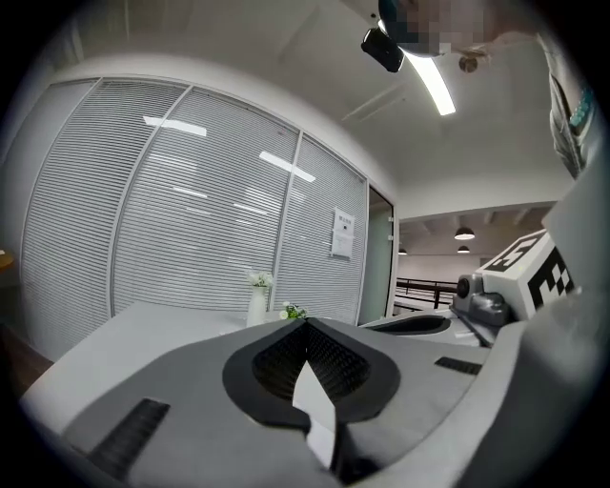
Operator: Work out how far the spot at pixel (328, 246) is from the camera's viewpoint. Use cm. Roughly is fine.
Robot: Roughly 138 cm.
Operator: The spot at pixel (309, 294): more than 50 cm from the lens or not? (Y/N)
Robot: Y.
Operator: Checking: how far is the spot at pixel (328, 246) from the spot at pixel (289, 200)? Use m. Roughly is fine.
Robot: Roughly 0.57 m.
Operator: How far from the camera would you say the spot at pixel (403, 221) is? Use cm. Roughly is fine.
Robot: Roughly 233 cm.
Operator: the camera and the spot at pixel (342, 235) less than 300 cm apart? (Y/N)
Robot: Y.
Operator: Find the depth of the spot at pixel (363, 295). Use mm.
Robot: Roughly 2414 mm.
